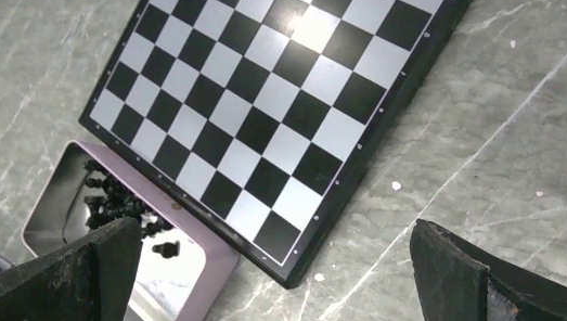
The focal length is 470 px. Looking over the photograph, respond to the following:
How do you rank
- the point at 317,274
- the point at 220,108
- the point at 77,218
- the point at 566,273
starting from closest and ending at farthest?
1. the point at 566,273
2. the point at 317,274
3. the point at 220,108
4. the point at 77,218

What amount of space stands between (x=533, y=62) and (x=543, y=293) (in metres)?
0.29

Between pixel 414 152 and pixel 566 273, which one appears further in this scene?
pixel 414 152

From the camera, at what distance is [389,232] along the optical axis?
354mm

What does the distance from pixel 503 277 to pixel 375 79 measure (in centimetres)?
27.9

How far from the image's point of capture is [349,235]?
36.7 centimetres

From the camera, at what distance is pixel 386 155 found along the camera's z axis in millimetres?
363

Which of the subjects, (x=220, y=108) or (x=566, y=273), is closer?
(x=566, y=273)

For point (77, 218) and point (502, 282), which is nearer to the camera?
point (502, 282)

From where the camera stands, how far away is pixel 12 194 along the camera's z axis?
1.768 feet

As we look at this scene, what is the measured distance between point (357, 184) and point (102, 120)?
26.7cm

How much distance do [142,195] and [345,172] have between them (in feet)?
0.56

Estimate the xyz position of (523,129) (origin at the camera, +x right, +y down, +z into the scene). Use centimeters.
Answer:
(16.7, -2.1, 32.4)

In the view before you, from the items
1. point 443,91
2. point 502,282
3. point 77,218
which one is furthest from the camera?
point 77,218

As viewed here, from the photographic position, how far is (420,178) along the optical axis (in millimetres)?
350

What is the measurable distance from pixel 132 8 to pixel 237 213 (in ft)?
0.84

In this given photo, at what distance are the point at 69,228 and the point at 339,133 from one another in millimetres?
306

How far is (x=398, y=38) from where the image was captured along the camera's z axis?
353 mm

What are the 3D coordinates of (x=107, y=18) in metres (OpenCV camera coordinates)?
(-0.187, -0.151, 0.507)

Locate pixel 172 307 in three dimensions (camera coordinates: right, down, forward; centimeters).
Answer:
(-10.0, 13.3, 42.5)

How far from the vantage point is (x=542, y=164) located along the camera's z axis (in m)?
0.32

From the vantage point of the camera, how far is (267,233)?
0.38 metres

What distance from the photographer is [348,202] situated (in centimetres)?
37.0
